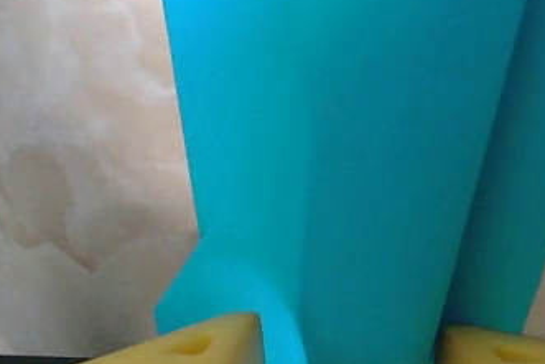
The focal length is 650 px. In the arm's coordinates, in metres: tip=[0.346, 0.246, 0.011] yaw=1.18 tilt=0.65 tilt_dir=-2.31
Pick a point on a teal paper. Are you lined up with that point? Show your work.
Teal paper: at (363, 68)
Going straight down, the gripper lands at: (373, 345)
Gap right in the picture: about 0.004 m
Gap up in the picture: about 0.043 m
Picture right, in the arm's axes = (cos(yaw), sin(yaw)) = (cos(1.18), sin(1.18)) = (0.381, 0.925)
Picture up, in the arm's axes = (-sin(yaw), cos(yaw)) = (-0.925, 0.381)
Move = gap right * picture right + gap up * picture up = 0.004 * (0.381, 0.925) + 0.043 * (-0.925, 0.381) = (-0.038, 0.020) m
Target = tip + move = (0.346, 0.246) + (-0.038, 0.020) = (0.308, 0.266) m
Length of the move = sqrt((-0.038)^2 + 0.020^2) = 0.043 m
Lined up (within 0.02 m)? 0.043 >= 0.02, so no
